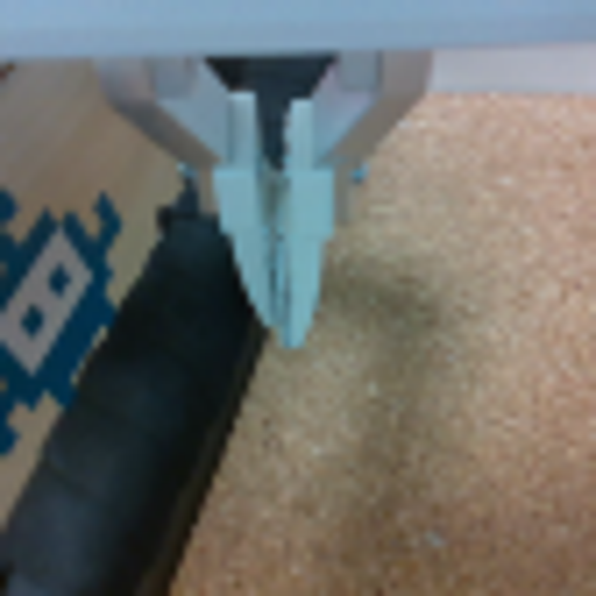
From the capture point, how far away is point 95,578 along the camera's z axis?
0.466 ft

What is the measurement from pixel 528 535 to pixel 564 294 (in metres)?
0.12

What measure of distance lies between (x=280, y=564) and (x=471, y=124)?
26.4 cm

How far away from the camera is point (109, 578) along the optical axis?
0.14 metres

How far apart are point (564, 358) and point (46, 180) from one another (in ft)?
0.72

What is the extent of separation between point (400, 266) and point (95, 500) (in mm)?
250

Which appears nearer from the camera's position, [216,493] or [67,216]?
[67,216]

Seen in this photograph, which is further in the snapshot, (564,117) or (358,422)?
(564,117)

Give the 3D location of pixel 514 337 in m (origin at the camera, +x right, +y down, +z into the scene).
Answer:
(0.093, 0.017, 0.334)

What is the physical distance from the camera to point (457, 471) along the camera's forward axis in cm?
30.0

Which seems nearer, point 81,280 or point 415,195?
point 81,280

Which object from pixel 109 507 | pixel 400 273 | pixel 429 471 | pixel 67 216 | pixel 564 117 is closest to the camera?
pixel 109 507

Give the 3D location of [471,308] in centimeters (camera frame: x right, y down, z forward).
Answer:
(7.8, 0.4, 34.9)

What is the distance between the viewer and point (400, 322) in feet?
1.16

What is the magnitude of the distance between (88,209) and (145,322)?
10.2cm

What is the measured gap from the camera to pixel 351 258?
385 mm

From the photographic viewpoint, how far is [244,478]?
0.32 meters

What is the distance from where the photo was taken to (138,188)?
0.922 ft

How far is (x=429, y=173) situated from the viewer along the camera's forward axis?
410mm

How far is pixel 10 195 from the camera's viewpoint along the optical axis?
221 mm

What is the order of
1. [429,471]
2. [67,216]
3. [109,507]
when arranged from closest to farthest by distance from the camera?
[109,507] → [67,216] → [429,471]

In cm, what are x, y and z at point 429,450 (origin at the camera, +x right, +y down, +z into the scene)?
(5.1, 6.3, 30.9)

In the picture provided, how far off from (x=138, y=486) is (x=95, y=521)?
0.01 metres
